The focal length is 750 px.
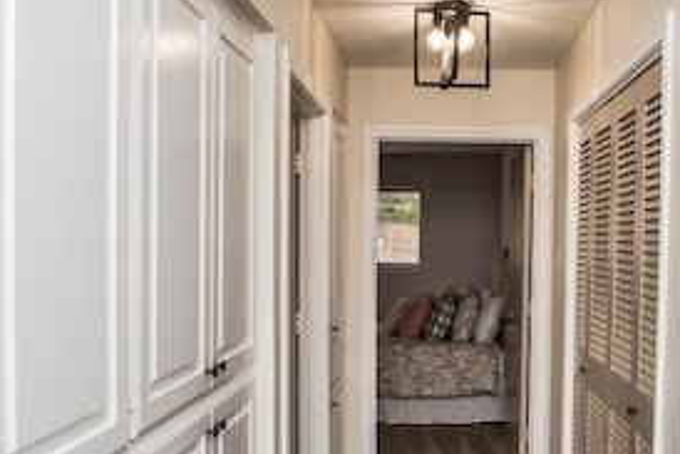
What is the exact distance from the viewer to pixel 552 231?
3777 mm

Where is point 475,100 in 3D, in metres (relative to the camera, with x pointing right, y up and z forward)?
(0.72, 0.66, 3.90)

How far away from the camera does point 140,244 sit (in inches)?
57.3

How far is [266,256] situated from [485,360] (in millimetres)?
3358

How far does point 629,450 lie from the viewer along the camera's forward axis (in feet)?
7.75

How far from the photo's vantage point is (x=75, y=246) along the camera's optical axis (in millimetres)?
1227

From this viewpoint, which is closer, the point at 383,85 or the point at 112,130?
the point at 112,130

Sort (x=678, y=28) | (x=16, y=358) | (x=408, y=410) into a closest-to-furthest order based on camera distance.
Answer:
1. (x=16, y=358)
2. (x=678, y=28)
3. (x=408, y=410)

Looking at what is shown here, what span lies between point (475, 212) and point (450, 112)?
153 inches

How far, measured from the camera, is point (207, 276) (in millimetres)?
1840

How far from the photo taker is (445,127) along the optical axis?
12.8 feet

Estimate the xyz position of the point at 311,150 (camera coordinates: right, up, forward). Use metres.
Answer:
(-0.11, 0.32, 3.28)

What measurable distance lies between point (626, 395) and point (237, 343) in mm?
1307

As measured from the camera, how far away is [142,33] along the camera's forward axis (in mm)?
1474

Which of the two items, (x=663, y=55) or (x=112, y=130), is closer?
(x=112, y=130)

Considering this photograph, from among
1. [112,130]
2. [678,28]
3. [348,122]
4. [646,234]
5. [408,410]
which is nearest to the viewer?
[112,130]

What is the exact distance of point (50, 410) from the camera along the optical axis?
1141mm

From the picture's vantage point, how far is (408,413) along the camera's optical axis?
17.7ft

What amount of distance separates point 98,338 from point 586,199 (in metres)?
2.39

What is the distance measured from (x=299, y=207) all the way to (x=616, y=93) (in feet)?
4.51

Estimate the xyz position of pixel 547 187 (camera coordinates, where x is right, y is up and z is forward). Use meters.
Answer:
(1.09, 0.20, 3.81)

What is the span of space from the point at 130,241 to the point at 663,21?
1.49 metres

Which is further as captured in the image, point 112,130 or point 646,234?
point 646,234
